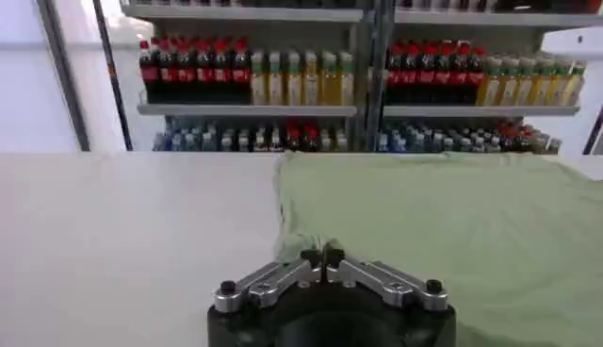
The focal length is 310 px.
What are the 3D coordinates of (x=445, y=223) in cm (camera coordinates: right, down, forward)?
(18.8, 6.0, 40.8)

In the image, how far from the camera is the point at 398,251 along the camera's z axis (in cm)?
35.4

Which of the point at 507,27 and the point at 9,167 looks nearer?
the point at 9,167

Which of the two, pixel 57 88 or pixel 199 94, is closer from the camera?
pixel 199 94

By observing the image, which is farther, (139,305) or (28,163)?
(28,163)

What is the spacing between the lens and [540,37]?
1.553m

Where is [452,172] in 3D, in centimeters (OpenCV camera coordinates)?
(27.1, -1.0, 55.9)

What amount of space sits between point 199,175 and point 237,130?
0.986m

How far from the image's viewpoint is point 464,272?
12.75 inches

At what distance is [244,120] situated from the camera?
59.92 inches

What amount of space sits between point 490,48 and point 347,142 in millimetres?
906

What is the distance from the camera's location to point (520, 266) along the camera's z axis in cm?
33.4

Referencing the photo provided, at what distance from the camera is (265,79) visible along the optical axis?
4.077 feet

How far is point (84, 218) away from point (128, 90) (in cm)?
146.2

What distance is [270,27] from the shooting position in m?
1.420

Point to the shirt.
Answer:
(443, 207)

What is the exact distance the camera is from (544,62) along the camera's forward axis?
1.287m

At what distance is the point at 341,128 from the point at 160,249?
4.004ft
